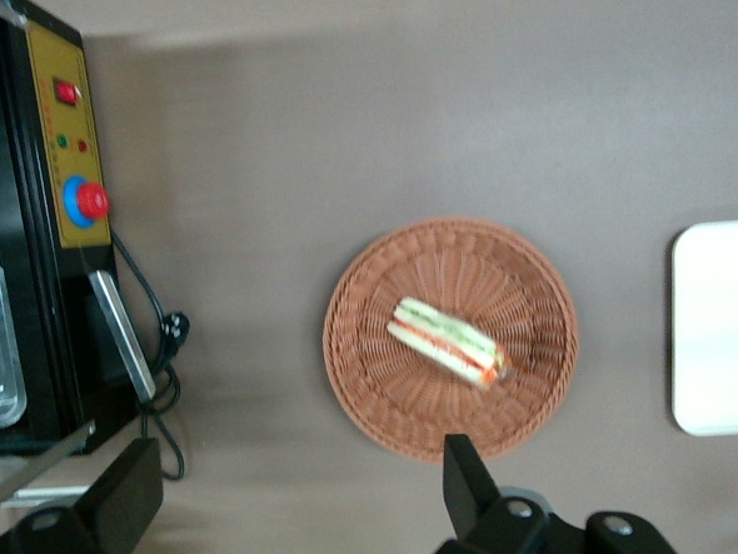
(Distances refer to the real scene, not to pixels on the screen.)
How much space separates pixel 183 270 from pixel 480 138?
0.406 m

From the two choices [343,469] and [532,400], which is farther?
[343,469]

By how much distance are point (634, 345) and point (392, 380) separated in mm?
310

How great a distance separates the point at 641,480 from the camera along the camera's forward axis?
633 millimetres

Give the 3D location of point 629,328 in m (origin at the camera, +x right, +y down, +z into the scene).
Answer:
(0.328, 0.065, 0.611)

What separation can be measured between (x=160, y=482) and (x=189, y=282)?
505mm

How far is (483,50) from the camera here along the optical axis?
576 mm

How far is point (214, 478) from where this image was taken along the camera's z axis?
649 mm

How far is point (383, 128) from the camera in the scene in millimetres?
589

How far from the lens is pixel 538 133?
0.586m

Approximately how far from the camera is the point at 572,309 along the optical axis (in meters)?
0.556

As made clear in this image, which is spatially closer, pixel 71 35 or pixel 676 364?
pixel 71 35

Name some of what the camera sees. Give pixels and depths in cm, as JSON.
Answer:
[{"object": "basket", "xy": [370, 378], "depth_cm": 61.3}]

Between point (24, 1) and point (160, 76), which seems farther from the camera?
point (160, 76)

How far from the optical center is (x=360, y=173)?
0.596 m

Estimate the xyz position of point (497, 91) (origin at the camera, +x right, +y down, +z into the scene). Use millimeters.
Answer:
(153, -221, 581)

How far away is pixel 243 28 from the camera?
0.580m

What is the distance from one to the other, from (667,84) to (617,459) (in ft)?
1.540
